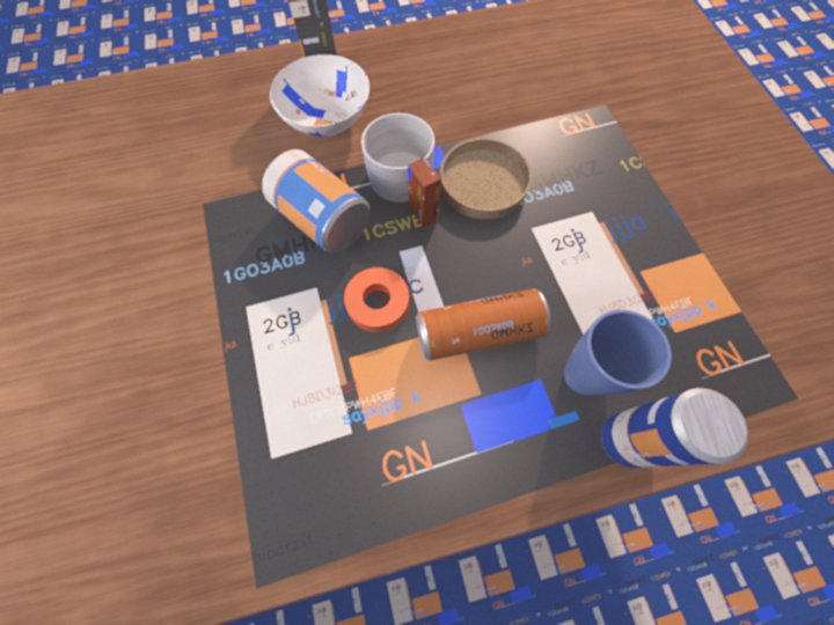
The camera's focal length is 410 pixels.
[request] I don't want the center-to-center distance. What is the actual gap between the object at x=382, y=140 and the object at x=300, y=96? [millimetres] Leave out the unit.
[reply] 36
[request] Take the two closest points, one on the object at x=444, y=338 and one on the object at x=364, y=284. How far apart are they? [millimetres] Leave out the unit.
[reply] 17
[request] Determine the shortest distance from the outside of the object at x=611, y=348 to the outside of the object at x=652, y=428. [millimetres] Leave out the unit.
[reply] 13
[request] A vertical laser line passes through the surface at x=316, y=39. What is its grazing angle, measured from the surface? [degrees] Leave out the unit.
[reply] 0
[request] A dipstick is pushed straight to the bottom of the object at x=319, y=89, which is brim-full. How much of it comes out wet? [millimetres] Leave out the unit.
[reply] 49
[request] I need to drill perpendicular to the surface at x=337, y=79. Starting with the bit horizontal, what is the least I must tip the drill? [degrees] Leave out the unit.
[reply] 36
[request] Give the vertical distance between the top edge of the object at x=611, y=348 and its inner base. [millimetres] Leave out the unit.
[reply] 99
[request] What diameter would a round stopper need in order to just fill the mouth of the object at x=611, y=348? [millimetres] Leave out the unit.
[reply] 64
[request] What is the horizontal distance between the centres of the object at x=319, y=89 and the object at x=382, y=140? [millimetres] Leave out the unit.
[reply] 143
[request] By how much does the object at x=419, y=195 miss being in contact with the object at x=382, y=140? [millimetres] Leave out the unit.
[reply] 6
